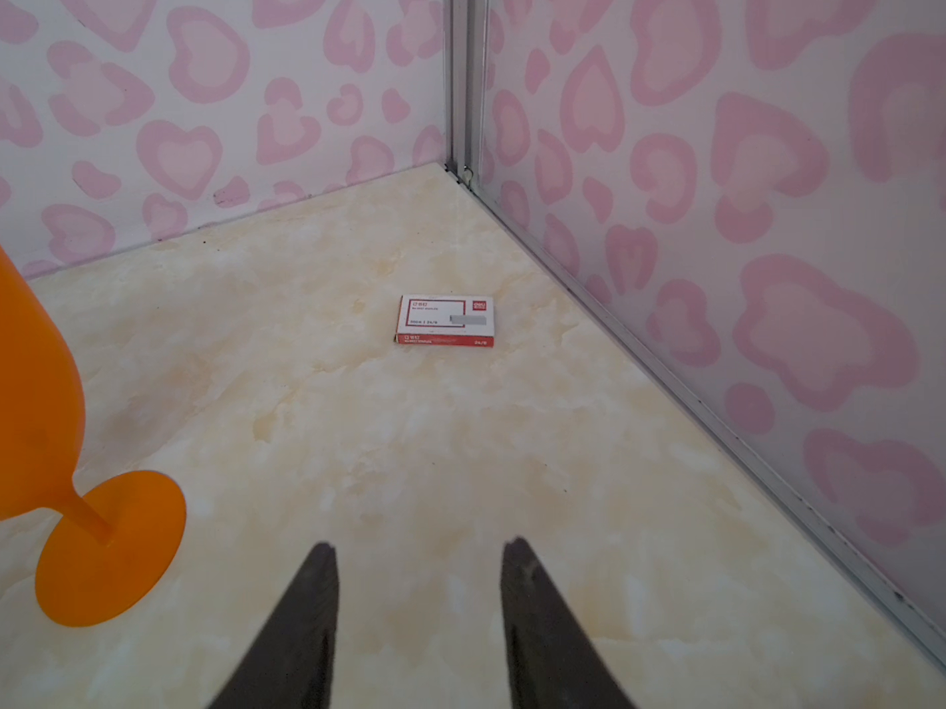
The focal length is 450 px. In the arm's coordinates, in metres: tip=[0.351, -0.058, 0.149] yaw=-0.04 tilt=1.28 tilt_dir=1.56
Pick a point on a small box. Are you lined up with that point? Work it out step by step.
Small box: at (446, 321)
Spot straight below the gripper: (438, 694)
Gap right in the picture ≈ 0.016 m
Gap up in the picture ≈ 0.196 m
Picture right, in the arm's axes = (cos(yaw), sin(yaw)) = (cos(-0.04), sin(-0.04)) = (0.999, -0.040)
Picture up, in the arm's axes = (-sin(yaw), cos(yaw)) = (0.040, 0.999)
Move = gap right * picture right + gap up * picture up = 0.016 * (0.999, -0.040) + 0.196 * (0.040, 0.999) = (0.024, 0.195) m
Target = tip + move = (0.351, -0.058) + (0.024, 0.195) = (0.375, 0.137) m
Distance to move = sqrt(0.024^2 + 0.195^2) = 0.196 m
Lined up (within 0.02 m)? 0.196 >= 0.02, so no
